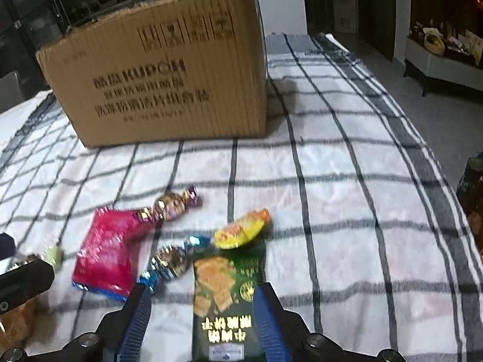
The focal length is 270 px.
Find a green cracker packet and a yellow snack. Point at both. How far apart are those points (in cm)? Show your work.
Green cracker packet: at (225, 300), depth: about 16.2 cm
Yellow snack: at (241, 232), depth: about 18.2 cm
Gap across the image: about 4.4 cm
Depth gap = 18.2 - 16.2 = 2.0 cm
Straight-line distance = sqrt(gap across the image^2 + depth gap^2) = sqrt(4.4^2 + 2.0^2) = 4.8 cm
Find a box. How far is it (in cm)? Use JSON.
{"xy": [163, 78], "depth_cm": 22.3}
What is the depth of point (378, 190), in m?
0.194
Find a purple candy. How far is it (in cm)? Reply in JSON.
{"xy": [172, 204], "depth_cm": 21.6}
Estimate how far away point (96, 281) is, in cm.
19.1
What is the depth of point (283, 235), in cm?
19.2
